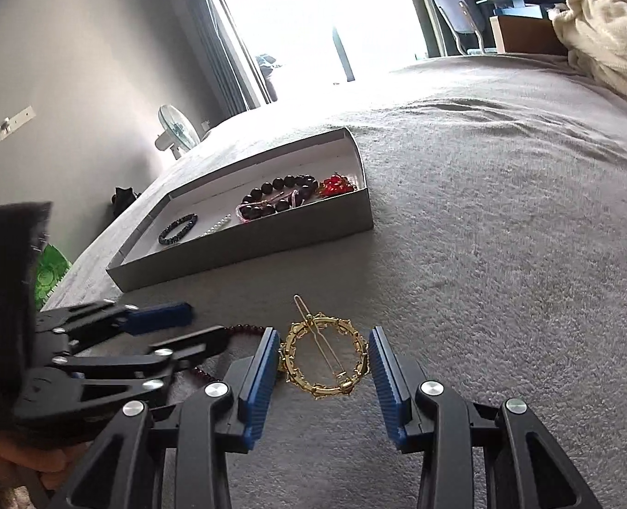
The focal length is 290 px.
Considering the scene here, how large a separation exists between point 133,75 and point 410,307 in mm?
2337

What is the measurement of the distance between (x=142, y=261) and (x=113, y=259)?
7.9 cm

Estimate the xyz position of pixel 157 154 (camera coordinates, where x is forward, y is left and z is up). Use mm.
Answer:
(1746, 1123, 734)

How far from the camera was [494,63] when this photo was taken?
2.087 ft

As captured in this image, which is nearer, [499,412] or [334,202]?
[499,412]

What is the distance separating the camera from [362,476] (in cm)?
9.1

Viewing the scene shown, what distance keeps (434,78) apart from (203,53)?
7.771 feet

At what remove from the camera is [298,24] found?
2.127 m

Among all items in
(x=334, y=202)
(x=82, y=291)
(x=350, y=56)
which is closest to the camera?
(x=334, y=202)

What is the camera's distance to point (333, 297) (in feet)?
0.590

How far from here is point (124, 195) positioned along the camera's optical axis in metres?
1.326

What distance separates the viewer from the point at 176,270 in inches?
10.03

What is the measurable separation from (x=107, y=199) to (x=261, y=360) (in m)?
1.802

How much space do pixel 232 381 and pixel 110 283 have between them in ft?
1.156

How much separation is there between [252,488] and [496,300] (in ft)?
0.524

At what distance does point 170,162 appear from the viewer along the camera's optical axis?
6.081ft

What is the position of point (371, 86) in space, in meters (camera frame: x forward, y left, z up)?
(0.737, -0.171, 0.507)

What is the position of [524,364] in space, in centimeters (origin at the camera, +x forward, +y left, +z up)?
(10.0, -10.0, -5.1)

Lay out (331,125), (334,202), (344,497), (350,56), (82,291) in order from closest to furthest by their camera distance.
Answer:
1. (344,497)
2. (334,202)
3. (82,291)
4. (331,125)
5. (350,56)

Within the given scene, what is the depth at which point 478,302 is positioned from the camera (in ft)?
0.446

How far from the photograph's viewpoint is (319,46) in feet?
7.355

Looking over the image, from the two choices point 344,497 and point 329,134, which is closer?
point 344,497
